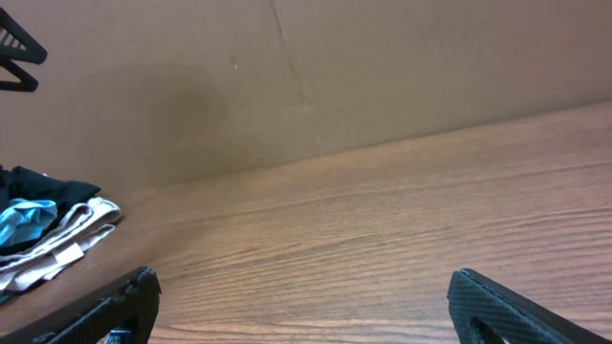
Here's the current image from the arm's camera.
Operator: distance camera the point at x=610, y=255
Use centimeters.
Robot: 28.9 centimeters
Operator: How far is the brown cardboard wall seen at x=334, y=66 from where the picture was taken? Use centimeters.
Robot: 54.2 centimeters
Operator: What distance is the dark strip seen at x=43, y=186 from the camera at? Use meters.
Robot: 0.638 meters
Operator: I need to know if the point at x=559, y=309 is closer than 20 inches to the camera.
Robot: yes
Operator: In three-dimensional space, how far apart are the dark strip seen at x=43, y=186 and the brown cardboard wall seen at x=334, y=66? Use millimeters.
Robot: 640 millimeters
